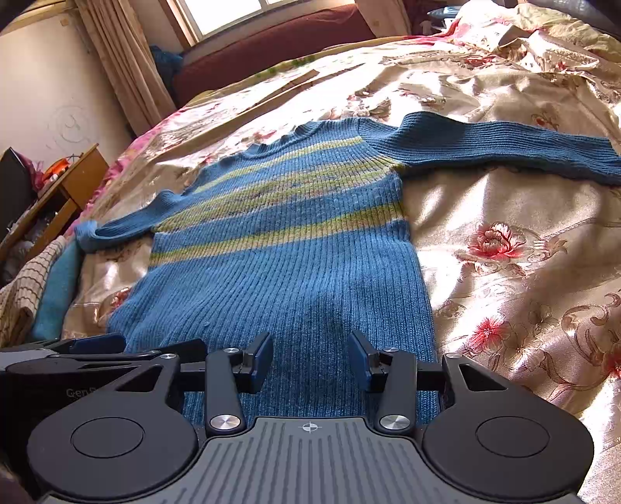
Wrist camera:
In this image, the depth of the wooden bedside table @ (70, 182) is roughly 108.9 cm.
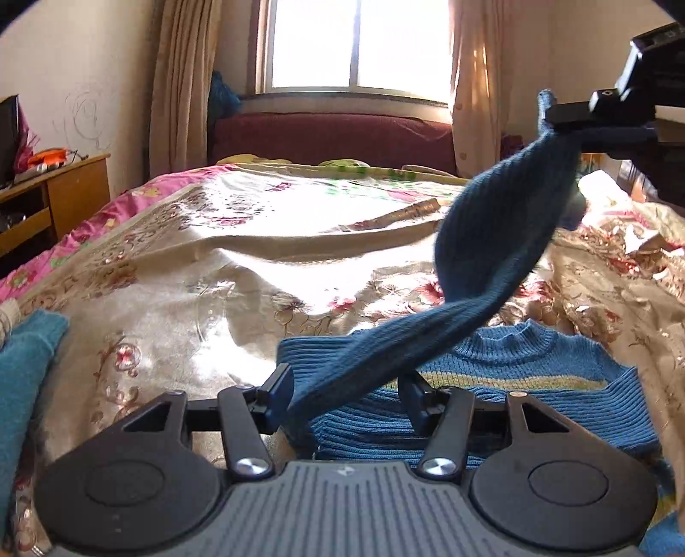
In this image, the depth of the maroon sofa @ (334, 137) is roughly 183.3 cm.
